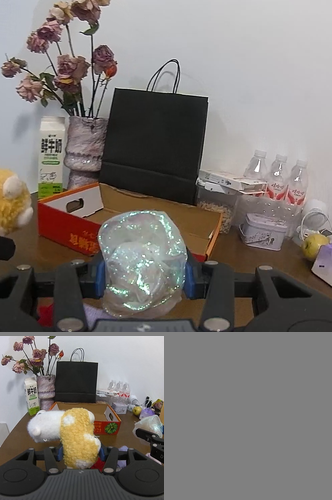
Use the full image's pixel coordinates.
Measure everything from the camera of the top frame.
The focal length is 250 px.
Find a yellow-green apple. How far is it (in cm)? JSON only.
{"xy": [313, 244], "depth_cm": 46.8}
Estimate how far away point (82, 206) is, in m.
0.584
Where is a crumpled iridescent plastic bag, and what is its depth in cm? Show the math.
Pixel: (142, 253)
Edge pixels: (104, 266), (186, 261)
Size in the image = √((186 - 104)² + (266 - 261)²) = 82 px
Real size ≈ 3.8 cm
Depth = focal length · real size / size in the image = 250 · 3.8 / 82 = 11.6 cm
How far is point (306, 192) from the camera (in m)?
0.568
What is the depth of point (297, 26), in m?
0.505
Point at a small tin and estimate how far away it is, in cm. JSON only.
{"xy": [263, 236], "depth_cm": 54.0}
